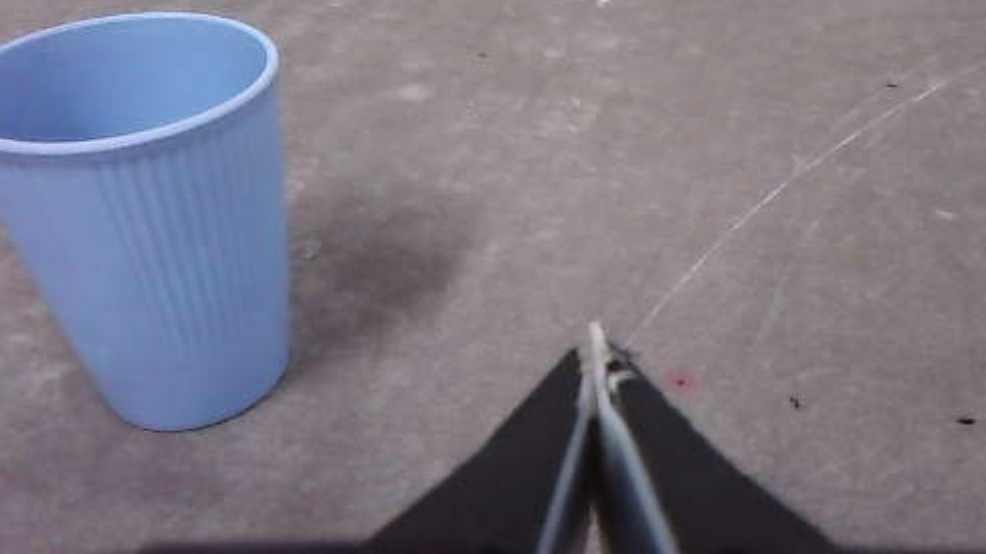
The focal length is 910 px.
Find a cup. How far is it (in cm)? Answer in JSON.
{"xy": [182, 237], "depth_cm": 23.0}
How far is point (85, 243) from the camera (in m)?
0.224
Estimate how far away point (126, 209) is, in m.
0.219
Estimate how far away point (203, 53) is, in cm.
27.6
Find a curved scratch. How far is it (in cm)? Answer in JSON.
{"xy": [803, 168], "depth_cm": 41.1}
